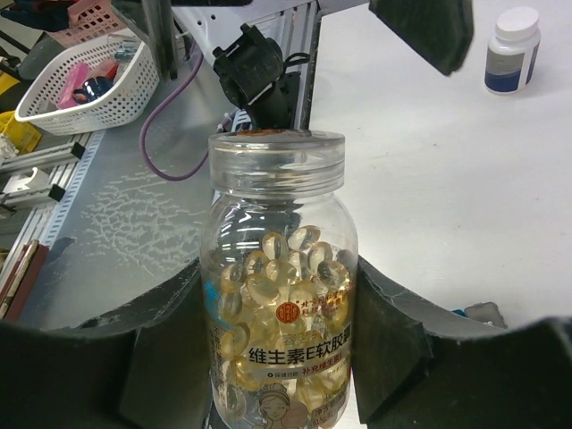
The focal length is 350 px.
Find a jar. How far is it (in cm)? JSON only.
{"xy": [279, 246], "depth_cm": 8.7}
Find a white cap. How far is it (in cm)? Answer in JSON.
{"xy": [517, 24], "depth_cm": 36.8}
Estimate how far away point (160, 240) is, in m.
0.53
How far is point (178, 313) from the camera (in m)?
0.09
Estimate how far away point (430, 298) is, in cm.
35.2
